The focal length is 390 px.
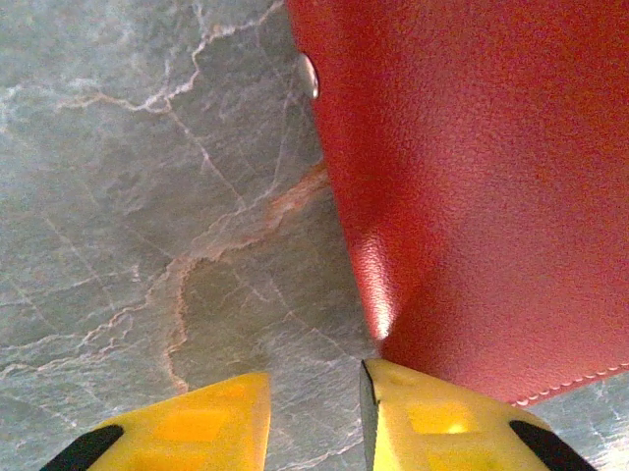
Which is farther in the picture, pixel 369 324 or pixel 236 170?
pixel 369 324

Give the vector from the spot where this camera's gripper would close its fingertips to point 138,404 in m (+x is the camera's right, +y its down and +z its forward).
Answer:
(-0.044, 0.008, 0.003)

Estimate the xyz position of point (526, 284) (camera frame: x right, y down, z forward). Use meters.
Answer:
(0.053, 0.012, 0.094)

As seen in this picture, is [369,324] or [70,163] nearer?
[70,163]

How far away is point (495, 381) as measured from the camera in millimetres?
110

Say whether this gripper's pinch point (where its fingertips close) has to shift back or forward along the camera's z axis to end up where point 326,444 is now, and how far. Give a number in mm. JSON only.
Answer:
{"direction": "forward", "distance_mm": 24}

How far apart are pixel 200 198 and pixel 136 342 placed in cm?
3.9

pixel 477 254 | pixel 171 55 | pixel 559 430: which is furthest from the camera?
pixel 559 430

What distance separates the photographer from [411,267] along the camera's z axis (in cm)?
8.8

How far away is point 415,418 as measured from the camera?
2.80 inches

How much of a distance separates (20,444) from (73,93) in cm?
8.8

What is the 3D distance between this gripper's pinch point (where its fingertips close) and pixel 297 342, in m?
0.010

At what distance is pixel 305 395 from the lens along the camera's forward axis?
10.6 cm

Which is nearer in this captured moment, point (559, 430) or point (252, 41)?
point (252, 41)

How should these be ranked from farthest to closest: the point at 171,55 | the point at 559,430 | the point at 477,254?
1. the point at 559,430
2. the point at 477,254
3. the point at 171,55

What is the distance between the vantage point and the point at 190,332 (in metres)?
0.089

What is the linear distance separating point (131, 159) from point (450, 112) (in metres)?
0.060

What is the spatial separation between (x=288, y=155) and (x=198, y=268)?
31 millimetres

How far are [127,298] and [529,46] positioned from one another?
9.3 centimetres

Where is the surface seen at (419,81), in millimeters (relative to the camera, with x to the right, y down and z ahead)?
(20, -28, 70)

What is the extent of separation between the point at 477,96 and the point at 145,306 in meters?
0.080

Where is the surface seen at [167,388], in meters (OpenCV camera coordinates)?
(-0.035, 0.038, 0.096)

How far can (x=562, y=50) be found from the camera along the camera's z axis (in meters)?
0.071

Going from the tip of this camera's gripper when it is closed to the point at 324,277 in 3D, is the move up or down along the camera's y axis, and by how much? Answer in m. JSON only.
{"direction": "up", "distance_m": 0.025}

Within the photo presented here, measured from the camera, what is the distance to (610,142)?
0.266ft

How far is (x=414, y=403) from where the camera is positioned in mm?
70

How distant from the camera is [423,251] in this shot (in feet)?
0.284
